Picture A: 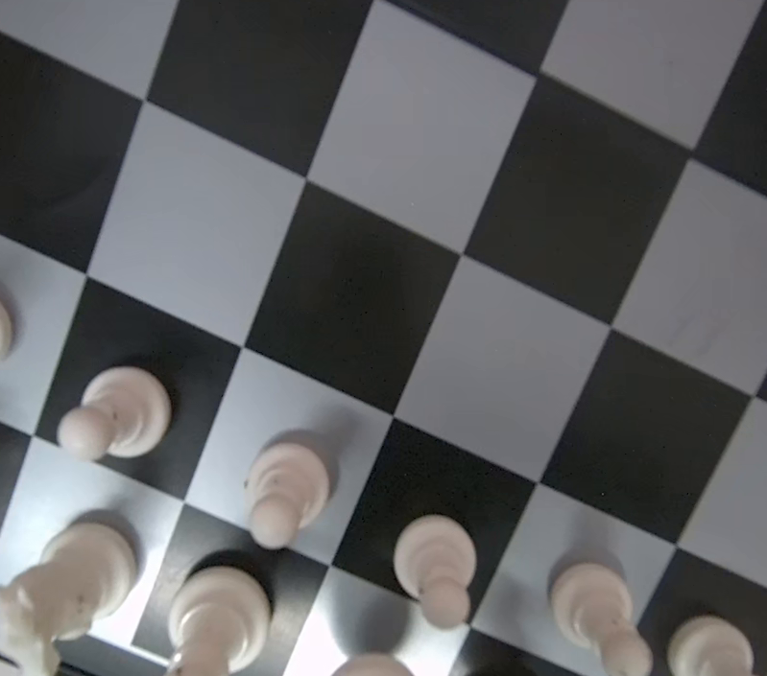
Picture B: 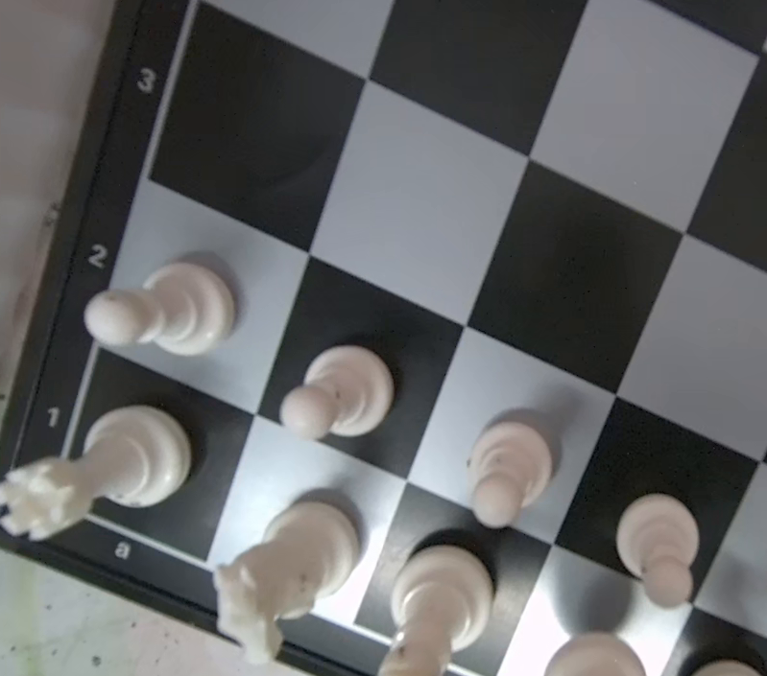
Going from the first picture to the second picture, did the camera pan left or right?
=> left
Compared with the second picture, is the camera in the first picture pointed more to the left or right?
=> right
